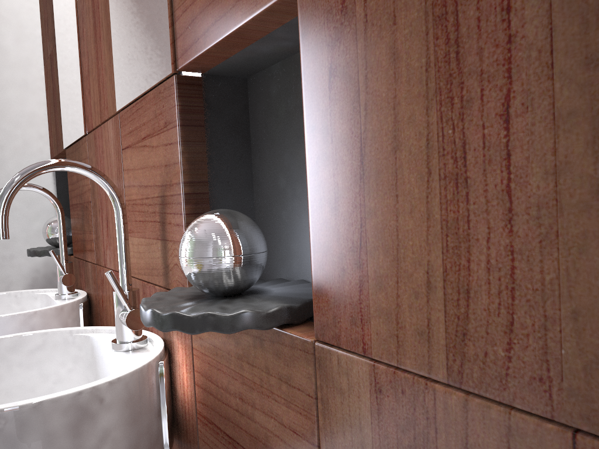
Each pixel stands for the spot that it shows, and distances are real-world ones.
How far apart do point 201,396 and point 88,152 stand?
0.78 meters

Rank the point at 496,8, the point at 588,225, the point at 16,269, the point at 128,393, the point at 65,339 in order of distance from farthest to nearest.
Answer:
the point at 16,269 → the point at 65,339 → the point at 128,393 → the point at 496,8 → the point at 588,225

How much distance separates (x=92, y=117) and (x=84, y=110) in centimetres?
9

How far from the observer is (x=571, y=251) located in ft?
0.88

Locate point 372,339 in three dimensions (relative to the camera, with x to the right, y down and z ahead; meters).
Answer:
(0.06, 0.09, 0.41)

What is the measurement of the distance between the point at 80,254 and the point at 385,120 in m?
1.27

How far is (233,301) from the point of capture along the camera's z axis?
1.86 feet

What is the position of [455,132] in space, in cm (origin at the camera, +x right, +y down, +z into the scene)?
(10, -6, 33)

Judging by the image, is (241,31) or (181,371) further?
(181,371)

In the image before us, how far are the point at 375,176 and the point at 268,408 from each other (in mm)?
307

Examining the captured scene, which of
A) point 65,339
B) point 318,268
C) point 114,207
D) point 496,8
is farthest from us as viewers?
point 65,339

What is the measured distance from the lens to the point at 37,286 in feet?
5.81

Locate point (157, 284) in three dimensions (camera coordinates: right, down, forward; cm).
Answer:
(-24, 10, 87)

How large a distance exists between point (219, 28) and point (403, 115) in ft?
1.09

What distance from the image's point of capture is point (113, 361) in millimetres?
820

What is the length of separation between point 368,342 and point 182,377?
47cm

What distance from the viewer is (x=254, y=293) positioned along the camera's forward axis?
61cm

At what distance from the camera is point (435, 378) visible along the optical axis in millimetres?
355

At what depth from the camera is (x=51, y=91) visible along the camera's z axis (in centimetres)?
168

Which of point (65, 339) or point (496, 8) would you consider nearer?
point (496, 8)

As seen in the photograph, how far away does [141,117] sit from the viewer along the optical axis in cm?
88

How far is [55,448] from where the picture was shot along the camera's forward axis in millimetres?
610
